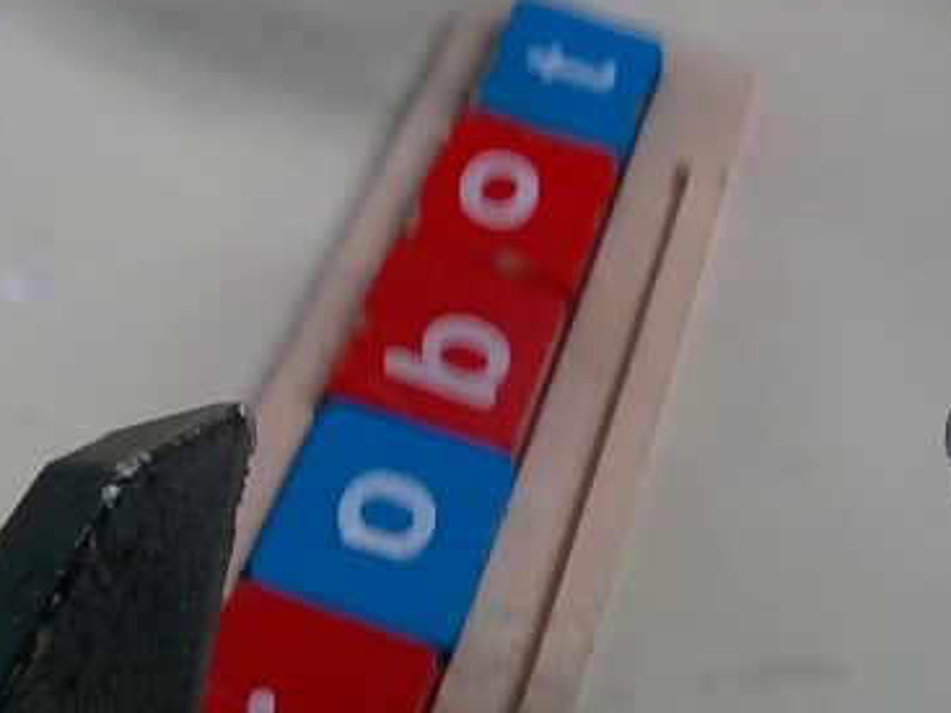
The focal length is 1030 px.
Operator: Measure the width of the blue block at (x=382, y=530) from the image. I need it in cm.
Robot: 3.1
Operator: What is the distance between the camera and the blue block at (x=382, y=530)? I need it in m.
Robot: 0.149
